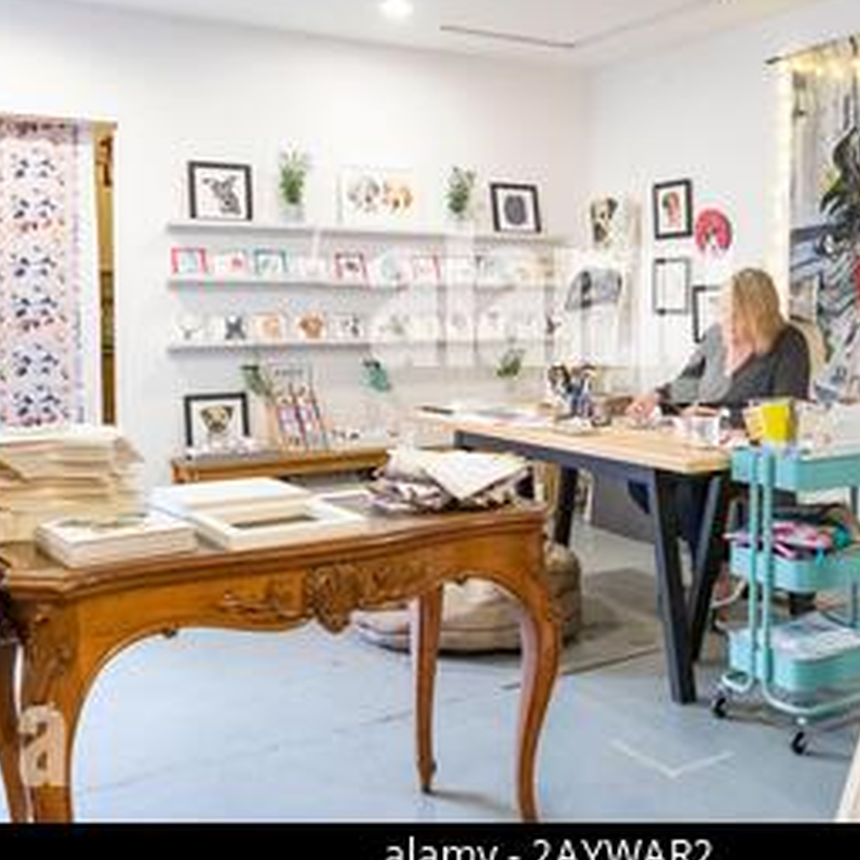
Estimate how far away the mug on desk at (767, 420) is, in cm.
295.3
